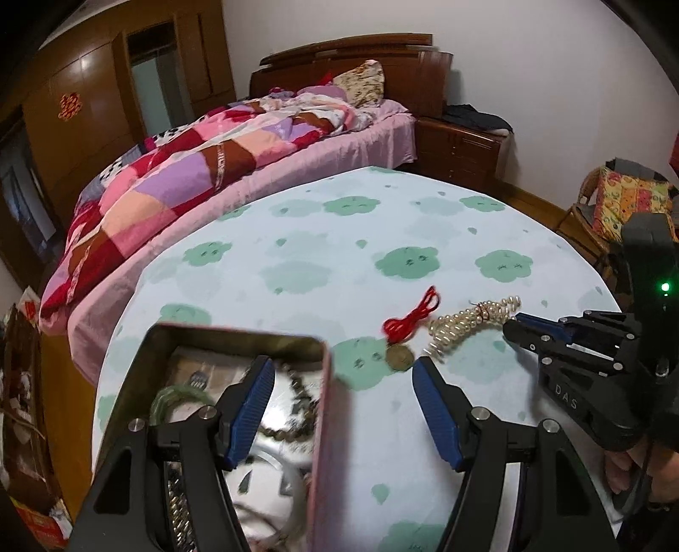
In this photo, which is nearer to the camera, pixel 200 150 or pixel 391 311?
pixel 391 311

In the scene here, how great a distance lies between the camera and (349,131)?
42.60 inches

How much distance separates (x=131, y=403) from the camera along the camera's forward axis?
0.13 m

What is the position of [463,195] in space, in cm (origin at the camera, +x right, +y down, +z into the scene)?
(17.2, -13.9, 32.6)

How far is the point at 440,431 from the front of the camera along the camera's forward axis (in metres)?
0.08

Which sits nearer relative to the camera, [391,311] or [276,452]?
[276,452]

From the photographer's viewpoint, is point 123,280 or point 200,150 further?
point 200,150

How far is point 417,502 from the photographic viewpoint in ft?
0.39

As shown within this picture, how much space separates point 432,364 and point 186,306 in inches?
9.32

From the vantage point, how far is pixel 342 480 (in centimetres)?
13.4

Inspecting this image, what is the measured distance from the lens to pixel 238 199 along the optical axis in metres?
0.76

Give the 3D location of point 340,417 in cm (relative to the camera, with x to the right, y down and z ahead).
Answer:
(-0.1, 8.5, 16.4)

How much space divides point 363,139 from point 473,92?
95.2cm

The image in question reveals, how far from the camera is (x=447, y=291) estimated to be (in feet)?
0.74

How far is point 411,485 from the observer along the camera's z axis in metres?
0.13

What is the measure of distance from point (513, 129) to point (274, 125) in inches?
56.59

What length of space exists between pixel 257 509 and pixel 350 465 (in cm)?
6.9

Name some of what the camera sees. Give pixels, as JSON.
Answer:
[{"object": "green bangle", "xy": [178, 397]}, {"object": "open pink tin", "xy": [326, 424]}]
